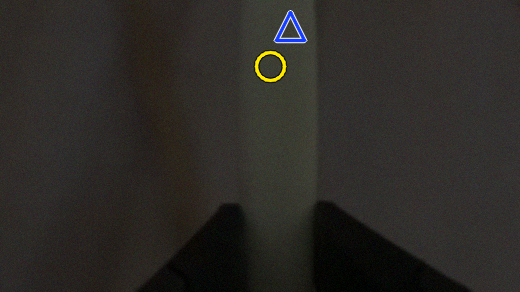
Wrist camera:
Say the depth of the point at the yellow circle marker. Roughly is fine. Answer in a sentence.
In camera coordinates, the point at the yellow circle marker has a depth of 123mm.
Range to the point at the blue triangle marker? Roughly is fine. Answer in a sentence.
The estimated depth of the point at the blue triangle marker from the camera is 123mm.
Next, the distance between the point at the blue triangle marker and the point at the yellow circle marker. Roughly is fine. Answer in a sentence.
The Euclidean distance from the point at the blue triangle marker to the point at the yellow circle marker measures 11mm.
